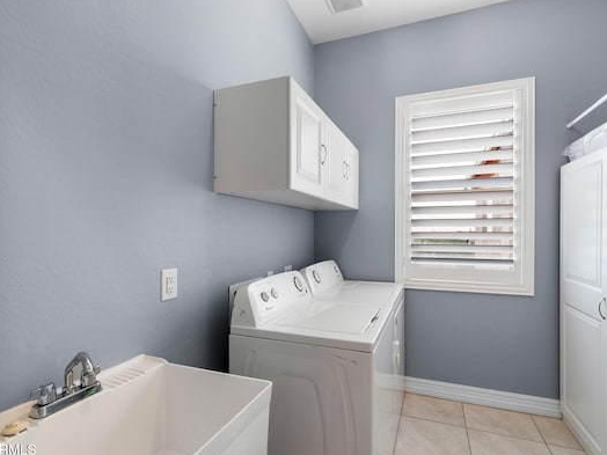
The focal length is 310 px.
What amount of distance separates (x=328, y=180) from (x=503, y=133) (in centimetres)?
145

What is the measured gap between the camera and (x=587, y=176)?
1.64m

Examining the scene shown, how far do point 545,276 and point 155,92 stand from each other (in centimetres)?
261

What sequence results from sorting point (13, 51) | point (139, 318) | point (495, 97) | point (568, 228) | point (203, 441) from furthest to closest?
point (495, 97)
point (568, 228)
point (139, 318)
point (203, 441)
point (13, 51)

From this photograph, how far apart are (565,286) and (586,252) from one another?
0.38 m

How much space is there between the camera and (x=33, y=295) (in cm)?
88

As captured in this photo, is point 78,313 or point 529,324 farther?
point 529,324

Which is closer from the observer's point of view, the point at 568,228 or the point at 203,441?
the point at 203,441

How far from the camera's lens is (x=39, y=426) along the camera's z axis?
0.79 metres

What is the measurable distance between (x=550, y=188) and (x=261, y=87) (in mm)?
2097

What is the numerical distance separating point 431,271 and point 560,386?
3.74ft

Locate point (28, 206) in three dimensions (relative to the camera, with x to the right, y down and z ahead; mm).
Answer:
(-727, -56, 865)

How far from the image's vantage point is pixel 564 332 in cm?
195

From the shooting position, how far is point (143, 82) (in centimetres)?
118

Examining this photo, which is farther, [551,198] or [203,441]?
[551,198]

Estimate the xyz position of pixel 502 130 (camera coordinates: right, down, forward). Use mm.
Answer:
(1498, -730, 2194)

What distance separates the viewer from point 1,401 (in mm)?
822

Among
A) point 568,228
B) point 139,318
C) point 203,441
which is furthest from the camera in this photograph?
point 568,228

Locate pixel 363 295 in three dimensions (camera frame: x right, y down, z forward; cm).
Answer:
(40, 45, 201)

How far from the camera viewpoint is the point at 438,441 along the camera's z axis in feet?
6.06

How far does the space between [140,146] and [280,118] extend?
560mm

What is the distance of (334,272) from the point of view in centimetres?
245

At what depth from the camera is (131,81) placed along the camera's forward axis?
1134 millimetres
